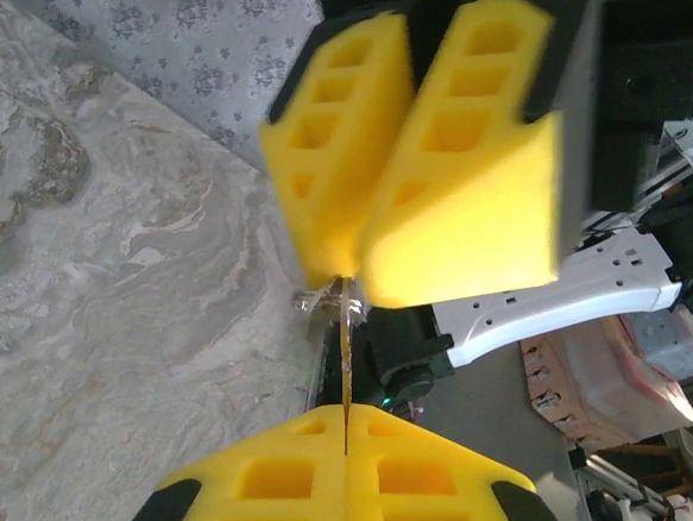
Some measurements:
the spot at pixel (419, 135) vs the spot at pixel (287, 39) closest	The spot at pixel (419, 135).
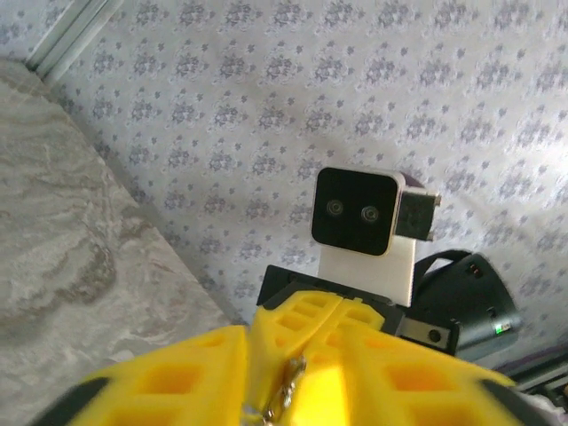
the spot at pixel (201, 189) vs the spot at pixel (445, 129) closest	The spot at pixel (445, 129).
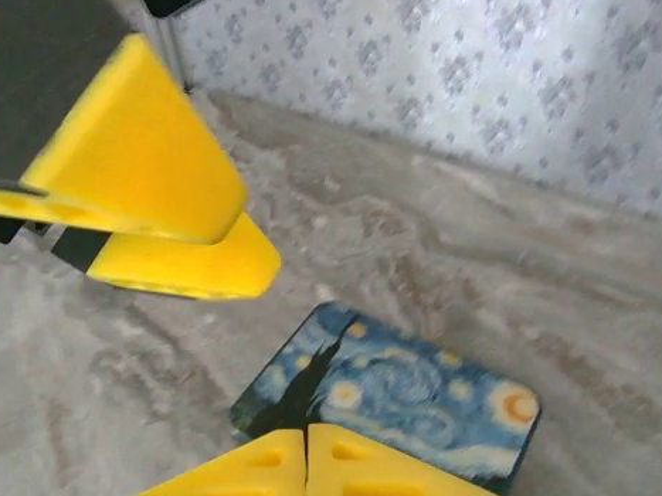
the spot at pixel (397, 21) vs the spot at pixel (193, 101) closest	The spot at pixel (397, 21).
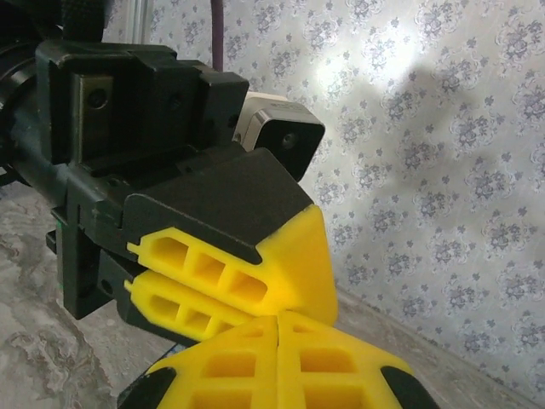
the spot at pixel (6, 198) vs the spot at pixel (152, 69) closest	The spot at pixel (152, 69).
